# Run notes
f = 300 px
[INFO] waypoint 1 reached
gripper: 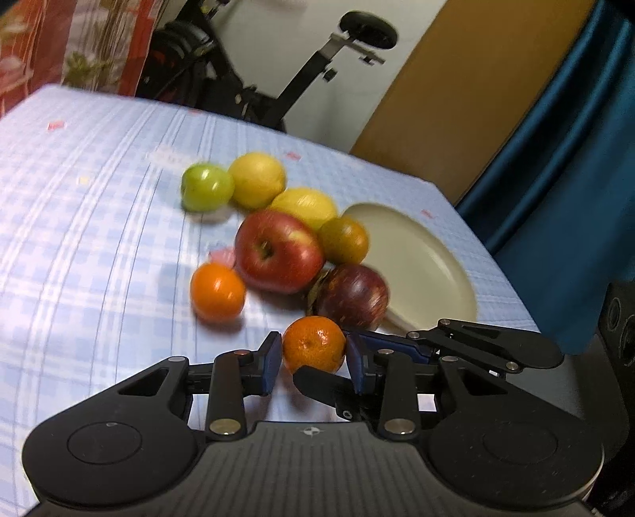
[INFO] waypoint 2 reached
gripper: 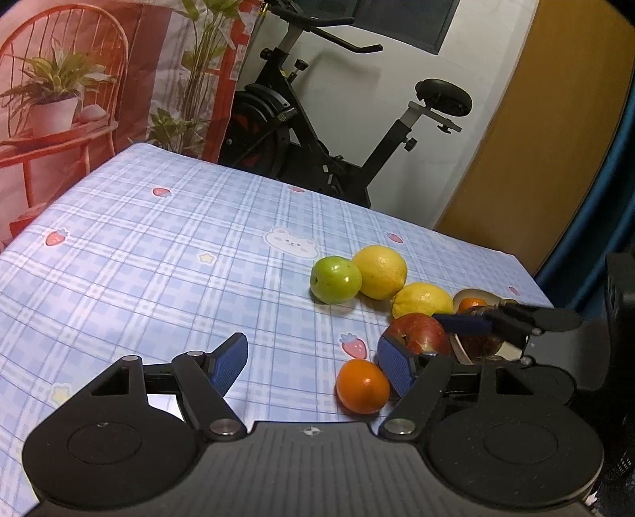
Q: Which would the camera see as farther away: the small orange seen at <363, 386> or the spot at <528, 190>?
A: The spot at <528, 190>.
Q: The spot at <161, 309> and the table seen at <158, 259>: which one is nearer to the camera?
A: The spot at <161, 309>.
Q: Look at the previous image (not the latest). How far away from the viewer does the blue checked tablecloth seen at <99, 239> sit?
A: Roughly 190mm.
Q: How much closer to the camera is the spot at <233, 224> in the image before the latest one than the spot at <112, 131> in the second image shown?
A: 374mm.
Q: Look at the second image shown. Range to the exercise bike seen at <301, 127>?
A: Roughly 1088mm.
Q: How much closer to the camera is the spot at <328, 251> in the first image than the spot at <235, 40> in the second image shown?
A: 583mm.
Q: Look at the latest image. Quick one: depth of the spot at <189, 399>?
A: Roughly 69mm.
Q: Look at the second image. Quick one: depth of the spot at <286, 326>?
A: Roughly 249mm.
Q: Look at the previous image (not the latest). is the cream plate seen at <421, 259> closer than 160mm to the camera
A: No.
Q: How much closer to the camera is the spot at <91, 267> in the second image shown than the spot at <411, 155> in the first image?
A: 470mm.
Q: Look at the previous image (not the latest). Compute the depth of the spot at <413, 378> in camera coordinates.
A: Roughly 86mm.
